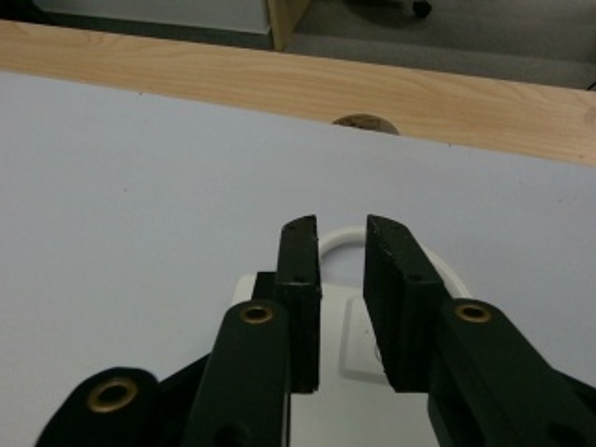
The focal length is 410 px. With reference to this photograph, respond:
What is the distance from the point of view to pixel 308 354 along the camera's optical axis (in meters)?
0.077

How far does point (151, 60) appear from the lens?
13.31 inches

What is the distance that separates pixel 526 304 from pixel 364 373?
3.26 inches

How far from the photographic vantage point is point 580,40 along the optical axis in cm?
137.9

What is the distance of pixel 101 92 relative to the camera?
11.05 inches

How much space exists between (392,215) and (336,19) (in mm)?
1594

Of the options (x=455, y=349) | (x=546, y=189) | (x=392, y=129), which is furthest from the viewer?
(x=392, y=129)

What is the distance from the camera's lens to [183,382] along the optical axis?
6.6 cm

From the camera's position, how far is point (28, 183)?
0.762 feet

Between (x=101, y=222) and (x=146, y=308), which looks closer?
(x=146, y=308)

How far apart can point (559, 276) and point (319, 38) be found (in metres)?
1.506

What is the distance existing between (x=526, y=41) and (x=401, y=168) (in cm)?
151.6

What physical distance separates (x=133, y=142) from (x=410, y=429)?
215 mm

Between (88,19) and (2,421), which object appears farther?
(88,19)

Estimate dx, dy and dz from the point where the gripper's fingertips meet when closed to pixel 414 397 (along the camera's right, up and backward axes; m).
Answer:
(0.025, -0.048, -0.012)

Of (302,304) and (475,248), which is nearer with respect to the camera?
(302,304)

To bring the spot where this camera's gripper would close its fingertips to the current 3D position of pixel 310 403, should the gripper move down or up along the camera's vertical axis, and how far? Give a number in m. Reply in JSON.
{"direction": "down", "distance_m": 0.050}

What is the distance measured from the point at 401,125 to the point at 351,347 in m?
0.177

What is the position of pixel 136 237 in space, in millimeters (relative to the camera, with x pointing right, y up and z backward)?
(-80, -7, -202)

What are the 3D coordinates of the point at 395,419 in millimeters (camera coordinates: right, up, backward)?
(30, -59, -121)

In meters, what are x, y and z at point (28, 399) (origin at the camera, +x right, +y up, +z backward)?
(-0.105, -0.068, -0.159)

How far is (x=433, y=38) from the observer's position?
1.448m

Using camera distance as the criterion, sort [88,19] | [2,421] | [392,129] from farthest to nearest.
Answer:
1. [88,19]
2. [392,129]
3. [2,421]

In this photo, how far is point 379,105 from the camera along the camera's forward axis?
0.283 metres

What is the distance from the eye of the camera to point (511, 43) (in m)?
1.391

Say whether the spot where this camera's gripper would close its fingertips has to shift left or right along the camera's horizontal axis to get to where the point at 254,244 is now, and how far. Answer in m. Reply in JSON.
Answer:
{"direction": "left", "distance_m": 0.032}

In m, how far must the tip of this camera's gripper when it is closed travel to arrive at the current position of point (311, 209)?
0.093
